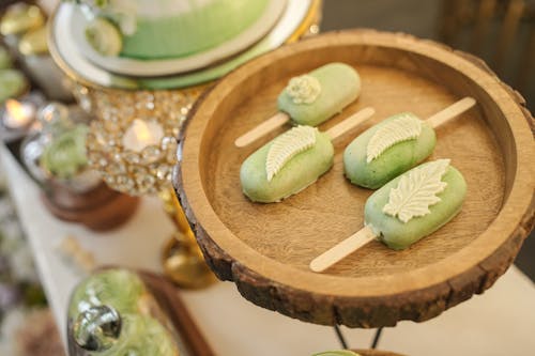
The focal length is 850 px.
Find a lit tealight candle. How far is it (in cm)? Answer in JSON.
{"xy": [142, 135], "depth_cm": 74.1}
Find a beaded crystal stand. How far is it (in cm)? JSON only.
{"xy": [147, 163], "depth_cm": 69.4}
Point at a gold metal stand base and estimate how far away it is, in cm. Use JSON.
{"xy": [185, 264], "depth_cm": 87.8}
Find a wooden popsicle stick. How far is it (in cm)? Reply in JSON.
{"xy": [342, 249], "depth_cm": 55.5}
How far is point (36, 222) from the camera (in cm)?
99.3
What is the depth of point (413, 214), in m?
0.551
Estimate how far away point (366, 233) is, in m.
0.560
